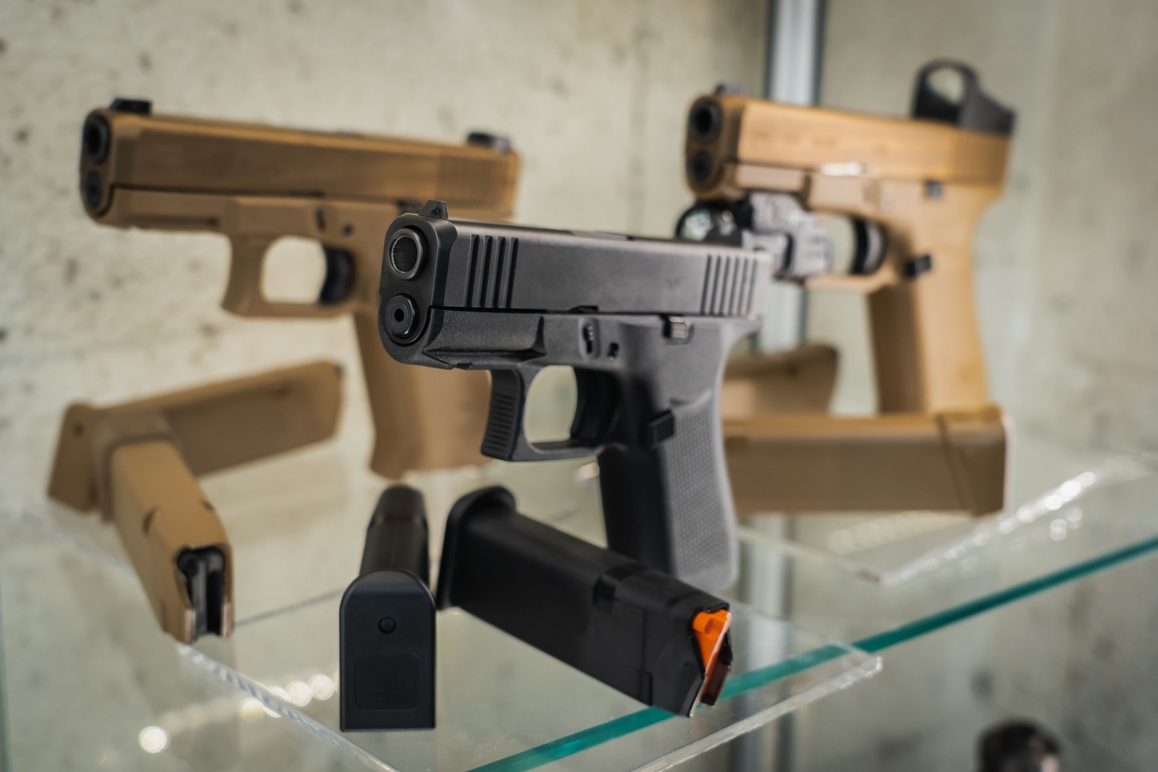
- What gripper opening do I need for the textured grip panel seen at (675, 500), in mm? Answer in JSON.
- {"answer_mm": 44}
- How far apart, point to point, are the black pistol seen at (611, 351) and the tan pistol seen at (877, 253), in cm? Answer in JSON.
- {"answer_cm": 24.0}
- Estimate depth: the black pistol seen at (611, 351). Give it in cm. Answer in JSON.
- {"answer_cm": 50.1}
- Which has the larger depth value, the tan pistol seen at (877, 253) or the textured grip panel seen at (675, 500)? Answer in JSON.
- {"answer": "tan pistol"}
